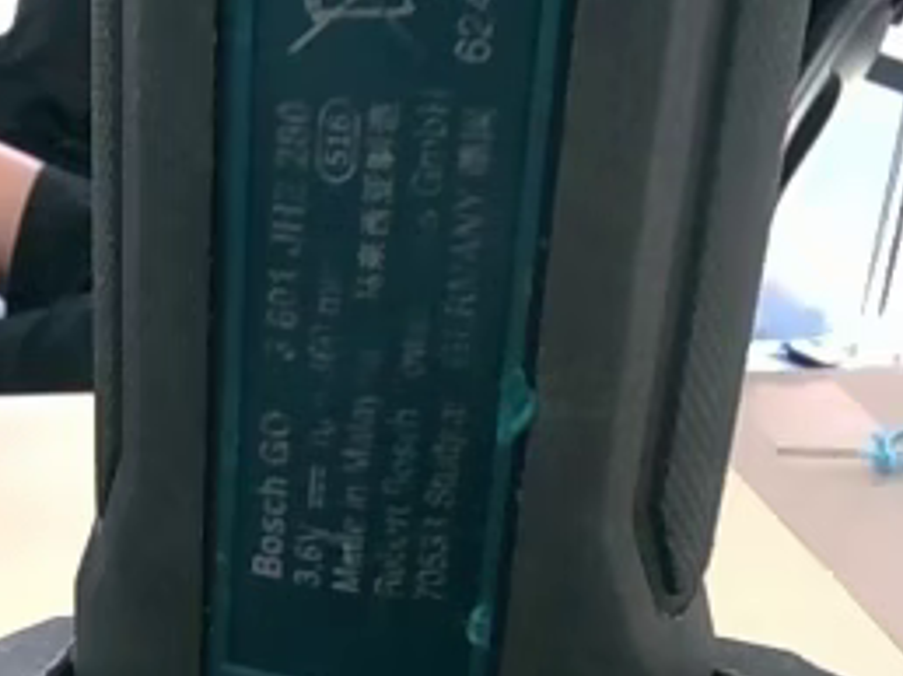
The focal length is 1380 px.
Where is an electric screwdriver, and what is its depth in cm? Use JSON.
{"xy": [449, 61], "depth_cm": 6.0}
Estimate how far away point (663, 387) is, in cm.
6.6
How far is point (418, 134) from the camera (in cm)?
6.1
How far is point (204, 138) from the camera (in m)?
0.063
